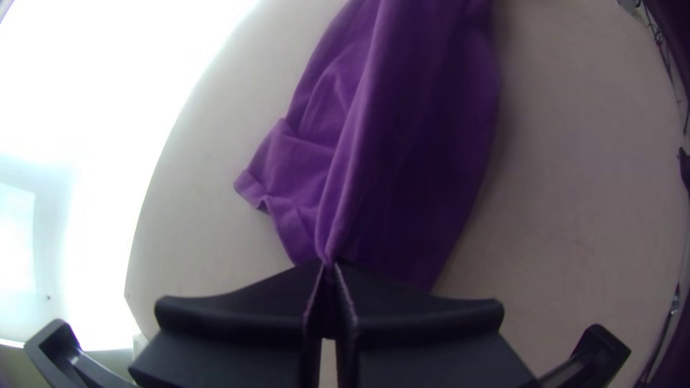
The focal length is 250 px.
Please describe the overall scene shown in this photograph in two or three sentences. A piece of purple fabric, possibly a garment, lies folded and creased on a pale, light-coloured surface. The dark jaws of a gripper are visible at the bottom of the image, with their tips meeting at the fabric. Very bright light fills the left side of the view.
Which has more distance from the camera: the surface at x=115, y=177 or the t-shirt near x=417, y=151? the surface at x=115, y=177
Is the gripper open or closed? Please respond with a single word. Closed
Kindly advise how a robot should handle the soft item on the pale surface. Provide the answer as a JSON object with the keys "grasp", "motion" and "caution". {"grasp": "Pinch a raised fold or an edge of the fabric between the fingertips.", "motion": "Lift slowly and smoothly, allowing the fabric to hang freely.", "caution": "Avoid pulling sharply, as the fabric may slip, bunch up or stretch."}
